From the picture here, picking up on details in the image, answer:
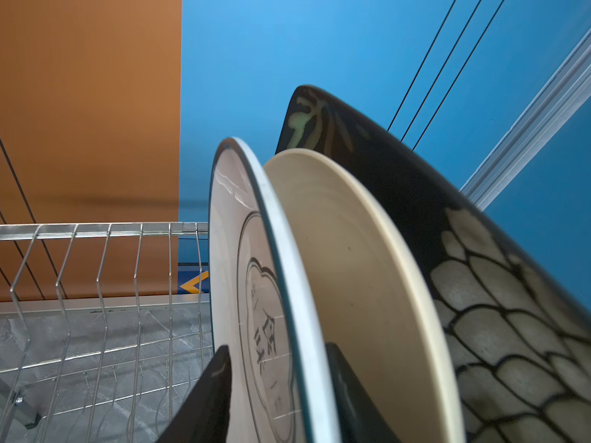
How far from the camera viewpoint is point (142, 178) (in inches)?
13.95

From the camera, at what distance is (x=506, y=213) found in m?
0.53

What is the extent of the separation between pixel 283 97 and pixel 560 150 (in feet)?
1.60

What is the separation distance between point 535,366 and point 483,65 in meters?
0.46

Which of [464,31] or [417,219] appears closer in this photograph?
[417,219]

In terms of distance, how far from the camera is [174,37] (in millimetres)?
263

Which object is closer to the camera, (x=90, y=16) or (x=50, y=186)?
(x=90, y=16)

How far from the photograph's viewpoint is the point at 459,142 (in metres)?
0.48

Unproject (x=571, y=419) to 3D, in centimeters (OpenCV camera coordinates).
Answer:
(6.9, 4.6, 6.9)

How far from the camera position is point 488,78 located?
411mm

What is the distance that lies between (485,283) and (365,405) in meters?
0.06

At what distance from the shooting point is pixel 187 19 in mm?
257

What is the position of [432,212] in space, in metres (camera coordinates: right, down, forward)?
(0.050, -0.003, 0.096)

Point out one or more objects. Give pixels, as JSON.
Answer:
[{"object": "white plate", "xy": [231, 230]}]

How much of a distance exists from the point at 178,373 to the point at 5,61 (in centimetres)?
45.5

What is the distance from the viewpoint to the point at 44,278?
1.370ft

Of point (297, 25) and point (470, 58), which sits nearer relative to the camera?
point (297, 25)

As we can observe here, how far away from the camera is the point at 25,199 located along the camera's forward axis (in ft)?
1.07
